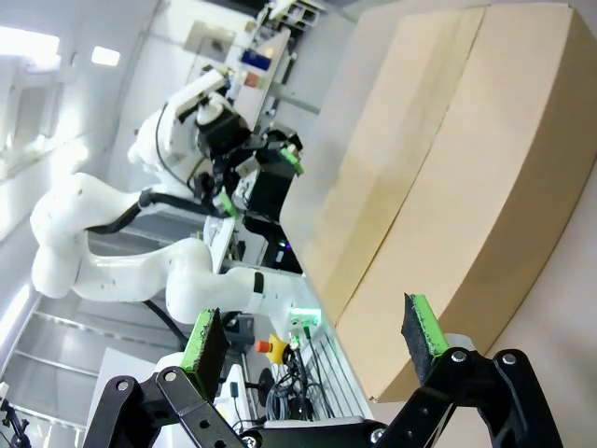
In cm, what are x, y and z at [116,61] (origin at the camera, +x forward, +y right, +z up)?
(356.1, -236.0, 220.8)

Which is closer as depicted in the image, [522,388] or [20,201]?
[522,388]

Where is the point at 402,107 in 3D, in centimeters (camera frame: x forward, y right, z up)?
(32.1, 10.6, 12.7)

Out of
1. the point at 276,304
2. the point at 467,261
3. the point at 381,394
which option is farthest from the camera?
the point at 276,304

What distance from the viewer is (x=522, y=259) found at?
0.732 feet

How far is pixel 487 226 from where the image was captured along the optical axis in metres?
0.201

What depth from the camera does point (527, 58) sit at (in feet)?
0.588

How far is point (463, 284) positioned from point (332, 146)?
21.89 inches

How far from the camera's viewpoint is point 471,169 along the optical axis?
0.735ft

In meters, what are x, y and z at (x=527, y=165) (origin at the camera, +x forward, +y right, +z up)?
(0.182, 0.147, 0.043)

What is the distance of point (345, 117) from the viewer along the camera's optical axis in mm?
694

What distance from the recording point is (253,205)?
1.888 metres

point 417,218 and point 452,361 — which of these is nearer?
point 452,361

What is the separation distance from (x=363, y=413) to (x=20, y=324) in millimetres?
3457

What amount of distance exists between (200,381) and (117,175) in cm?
593.5

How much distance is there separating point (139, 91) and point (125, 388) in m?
5.753

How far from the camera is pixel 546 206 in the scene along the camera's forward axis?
205 mm

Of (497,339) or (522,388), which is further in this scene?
(497,339)

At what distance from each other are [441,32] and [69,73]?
3309 millimetres

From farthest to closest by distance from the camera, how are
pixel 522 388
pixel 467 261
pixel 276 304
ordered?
pixel 276 304
pixel 467 261
pixel 522 388

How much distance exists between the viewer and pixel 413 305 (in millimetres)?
127

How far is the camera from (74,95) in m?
2.668

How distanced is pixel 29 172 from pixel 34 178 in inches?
5.93
